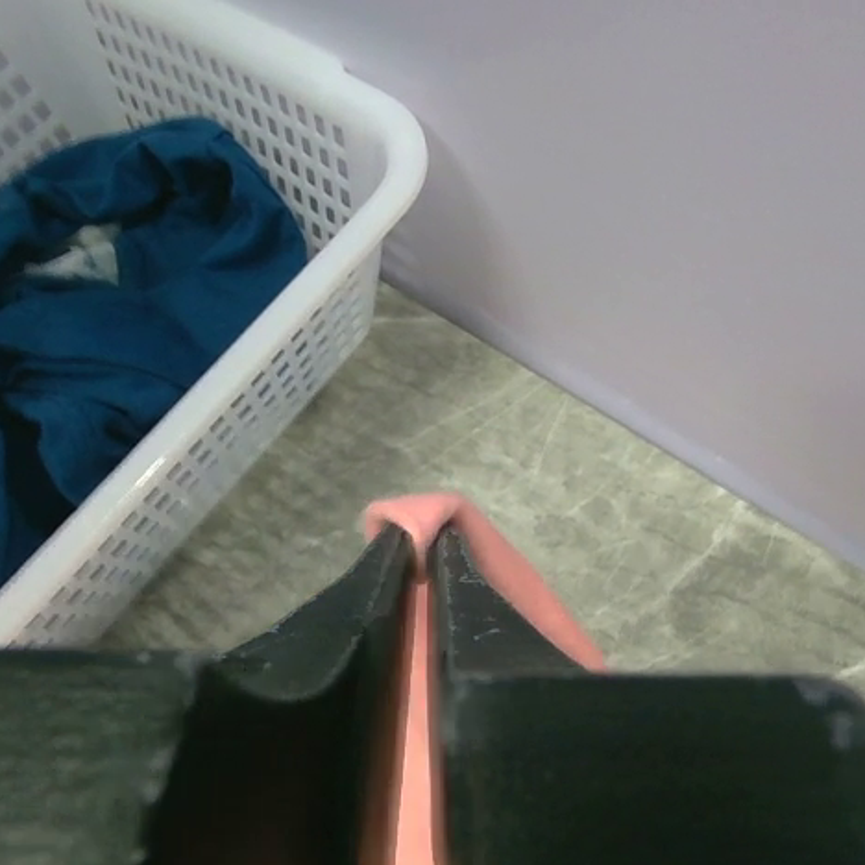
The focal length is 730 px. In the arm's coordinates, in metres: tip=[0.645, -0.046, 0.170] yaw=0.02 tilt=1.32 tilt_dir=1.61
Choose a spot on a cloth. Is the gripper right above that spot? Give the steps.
Cloth: at (24, 352)
Going straight down, the gripper lands at: (458, 652)
Error right in the image ~ -0.156 m
Error up in the image ~ 0.094 m
Image right, in the arm's axes = (cos(yaw), sin(yaw)) = (cos(0.02), sin(0.02)) = (1.000, 0.020)
Image up, in the arm's axes = (-sin(yaw), cos(yaw)) = (-0.020, 1.000)
Move = error right * image right + error up * image up = -0.156 * (1.000, 0.020) + 0.094 * (-0.020, 1.000) = (-0.158, 0.091) m
Target = tip + move = (0.645, -0.046) + (-0.158, 0.091) = (0.487, 0.045) m
Distance to move = sqrt((-0.158)**2 + 0.091**2) = 0.182 m
Lined up (within 0.02 m)? 0.182 >= 0.02, so no
